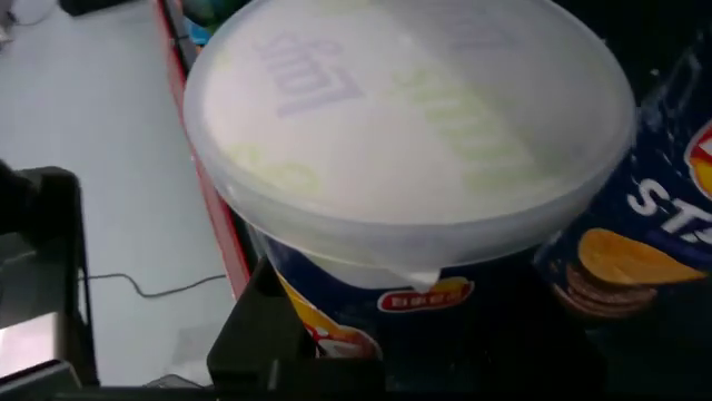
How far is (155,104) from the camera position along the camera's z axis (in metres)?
1.83

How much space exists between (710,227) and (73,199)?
1.957 feet

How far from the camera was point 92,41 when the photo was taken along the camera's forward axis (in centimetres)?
220.7

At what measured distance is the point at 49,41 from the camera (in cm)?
227.8

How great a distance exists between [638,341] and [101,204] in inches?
71.45

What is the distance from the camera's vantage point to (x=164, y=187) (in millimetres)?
1540

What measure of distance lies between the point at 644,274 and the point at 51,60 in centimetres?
292.0

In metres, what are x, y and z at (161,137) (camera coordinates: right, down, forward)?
(-0.902, -0.295, 1.696)

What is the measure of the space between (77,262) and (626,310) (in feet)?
1.71

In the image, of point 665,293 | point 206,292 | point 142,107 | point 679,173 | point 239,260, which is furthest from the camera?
point 142,107

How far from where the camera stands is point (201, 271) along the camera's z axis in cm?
132.0

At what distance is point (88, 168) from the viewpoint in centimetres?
164.8

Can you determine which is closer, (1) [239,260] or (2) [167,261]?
(1) [239,260]

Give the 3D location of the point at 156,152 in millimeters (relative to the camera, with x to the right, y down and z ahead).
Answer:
(-903, -221, 1650)

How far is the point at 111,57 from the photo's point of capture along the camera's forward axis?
2.09 m

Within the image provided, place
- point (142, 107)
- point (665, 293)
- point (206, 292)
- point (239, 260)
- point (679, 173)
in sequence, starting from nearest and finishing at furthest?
point (679, 173)
point (665, 293)
point (239, 260)
point (206, 292)
point (142, 107)

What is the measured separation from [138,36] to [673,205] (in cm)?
265.7

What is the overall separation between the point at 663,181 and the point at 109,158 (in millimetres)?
1980

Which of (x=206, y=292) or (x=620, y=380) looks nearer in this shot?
(x=620, y=380)

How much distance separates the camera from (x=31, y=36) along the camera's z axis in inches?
91.75

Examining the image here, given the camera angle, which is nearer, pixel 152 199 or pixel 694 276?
pixel 694 276

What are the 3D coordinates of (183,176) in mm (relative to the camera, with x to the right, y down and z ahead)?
(-735, -103, 1556)

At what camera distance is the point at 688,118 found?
12.7 cm
